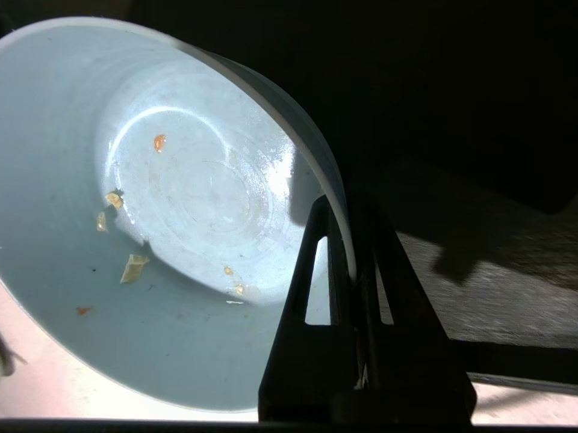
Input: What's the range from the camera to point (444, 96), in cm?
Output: 13.9 centimeters
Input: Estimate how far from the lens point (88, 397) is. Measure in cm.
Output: 40.6 centimeters
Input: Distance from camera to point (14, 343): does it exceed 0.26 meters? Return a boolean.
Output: True
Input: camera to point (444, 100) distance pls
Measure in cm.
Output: 13.9 centimeters
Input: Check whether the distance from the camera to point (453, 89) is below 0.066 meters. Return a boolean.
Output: False
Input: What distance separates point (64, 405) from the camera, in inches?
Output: 18.1 inches
